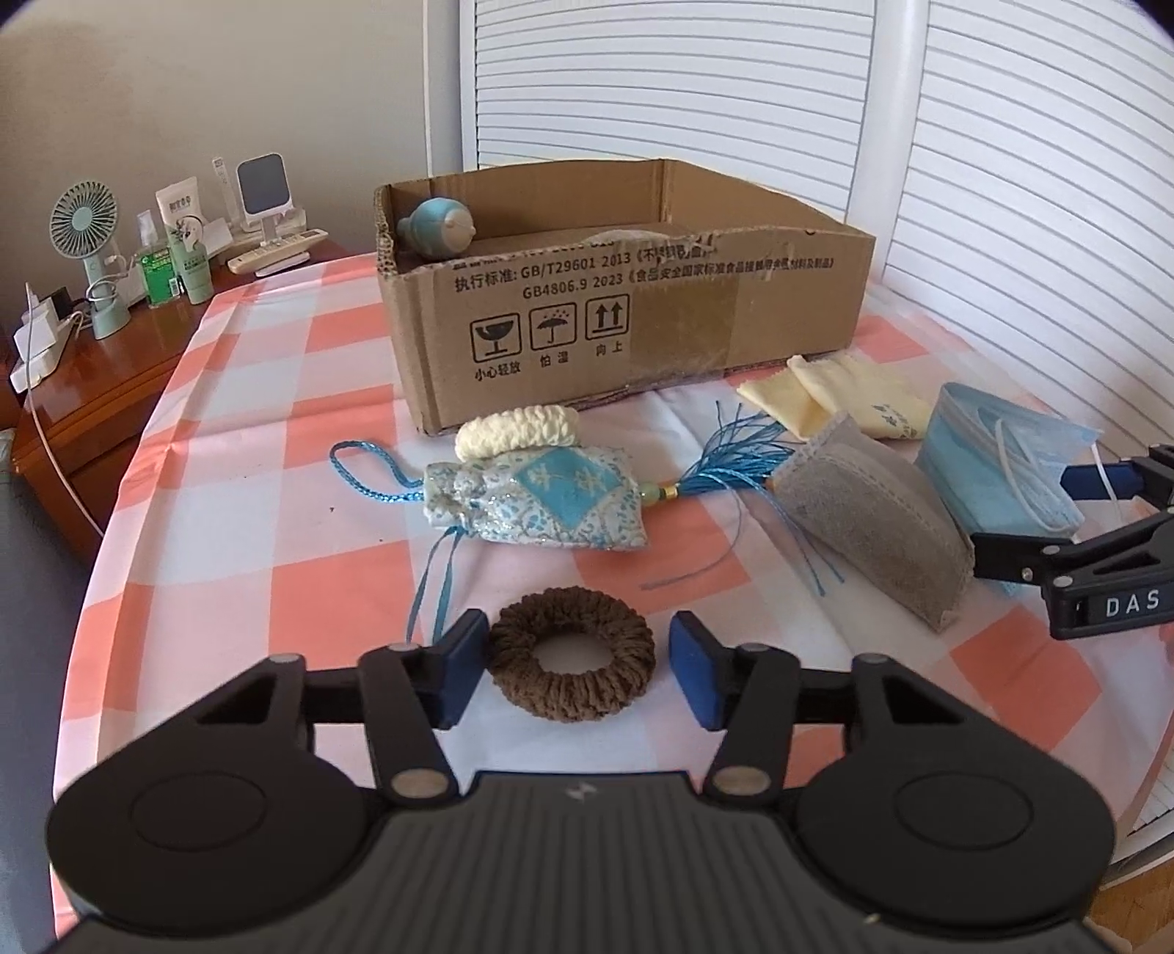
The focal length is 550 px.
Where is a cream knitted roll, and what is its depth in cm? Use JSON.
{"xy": [518, 431], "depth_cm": 19.2}
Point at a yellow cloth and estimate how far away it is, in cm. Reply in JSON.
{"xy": [859, 401], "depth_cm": 25.3}
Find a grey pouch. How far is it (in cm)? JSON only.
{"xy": [877, 507], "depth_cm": 17.6}
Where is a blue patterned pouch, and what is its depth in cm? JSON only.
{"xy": [536, 500], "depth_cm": 18.1}
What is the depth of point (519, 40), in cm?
64.7
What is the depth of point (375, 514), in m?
0.204
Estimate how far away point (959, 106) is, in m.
0.290
